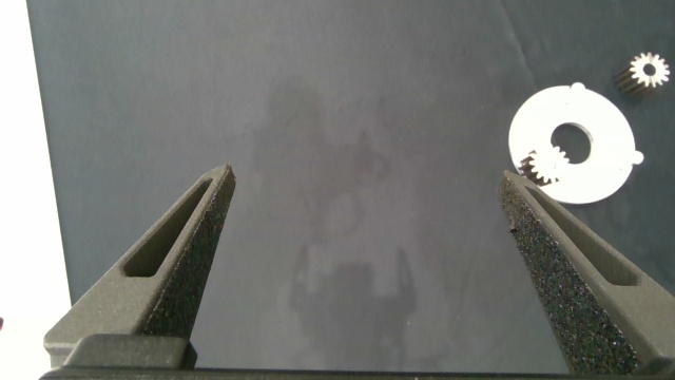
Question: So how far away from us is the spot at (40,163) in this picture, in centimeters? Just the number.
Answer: 40.2

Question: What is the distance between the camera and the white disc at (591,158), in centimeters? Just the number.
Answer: 39.2

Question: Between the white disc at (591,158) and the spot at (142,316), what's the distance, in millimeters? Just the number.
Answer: 468

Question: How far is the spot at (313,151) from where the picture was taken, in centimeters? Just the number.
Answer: 40.1

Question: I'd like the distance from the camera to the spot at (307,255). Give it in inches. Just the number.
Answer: 15.0

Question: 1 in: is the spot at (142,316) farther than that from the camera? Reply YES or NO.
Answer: YES.

